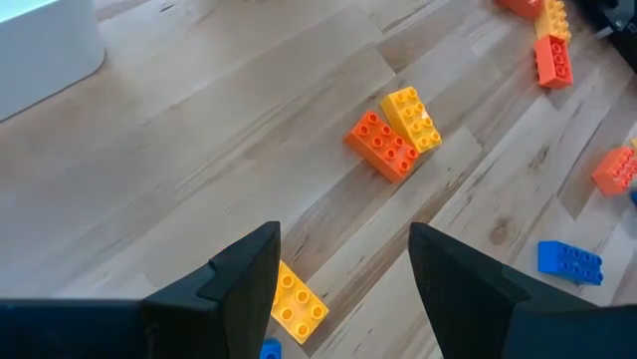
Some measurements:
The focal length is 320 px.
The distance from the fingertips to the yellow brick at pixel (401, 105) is 23 centimeters.
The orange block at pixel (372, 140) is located 19 centimeters from the end effector's fingertips.
